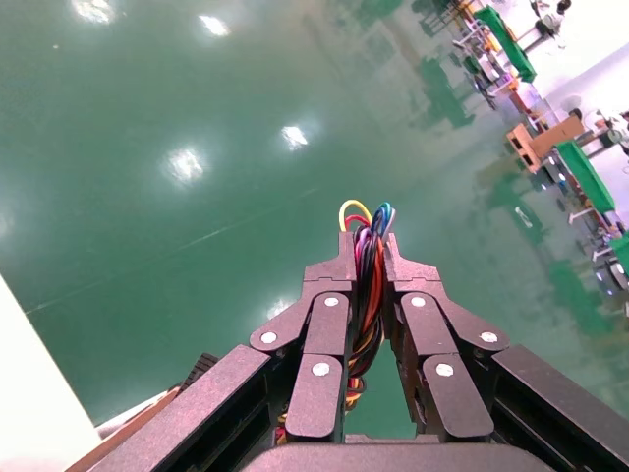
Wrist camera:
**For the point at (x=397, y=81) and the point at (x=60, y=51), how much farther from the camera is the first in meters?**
1.80

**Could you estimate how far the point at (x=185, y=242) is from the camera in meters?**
1.44

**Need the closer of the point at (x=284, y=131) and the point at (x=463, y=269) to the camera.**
point at (x=284, y=131)

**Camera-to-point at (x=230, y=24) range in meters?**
2.20

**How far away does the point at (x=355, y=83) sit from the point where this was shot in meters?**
2.80

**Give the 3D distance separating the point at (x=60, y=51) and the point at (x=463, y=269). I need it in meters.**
2.24

